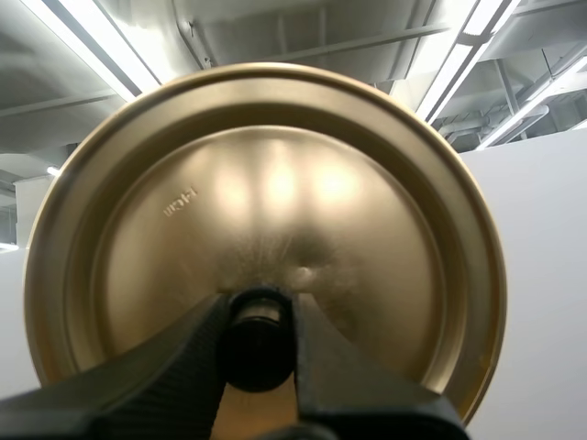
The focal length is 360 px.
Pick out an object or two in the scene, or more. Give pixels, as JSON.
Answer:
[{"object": "gold lid", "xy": [276, 192]}]

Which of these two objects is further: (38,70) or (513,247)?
(38,70)

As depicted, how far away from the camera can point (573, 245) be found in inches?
16.17

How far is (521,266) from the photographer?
40.6 cm

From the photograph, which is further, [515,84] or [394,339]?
[515,84]

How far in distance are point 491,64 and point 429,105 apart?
60.8cm

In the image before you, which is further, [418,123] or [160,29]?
[160,29]

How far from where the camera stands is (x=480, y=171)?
17.15 inches

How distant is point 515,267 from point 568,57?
320.4cm

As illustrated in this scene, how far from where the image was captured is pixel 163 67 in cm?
217.3

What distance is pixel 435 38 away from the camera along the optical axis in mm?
2281

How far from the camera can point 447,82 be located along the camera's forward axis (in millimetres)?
2391

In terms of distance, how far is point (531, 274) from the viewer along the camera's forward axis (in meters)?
0.404

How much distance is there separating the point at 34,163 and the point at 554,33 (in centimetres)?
423.6

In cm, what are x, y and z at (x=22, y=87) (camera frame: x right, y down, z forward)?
(-167.5, -79.6, 213.2)

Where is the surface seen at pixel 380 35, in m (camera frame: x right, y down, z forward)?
(0.492, -1.133, 2.179)

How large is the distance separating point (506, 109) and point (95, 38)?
3707mm

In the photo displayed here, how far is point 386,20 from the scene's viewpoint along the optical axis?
6.770ft
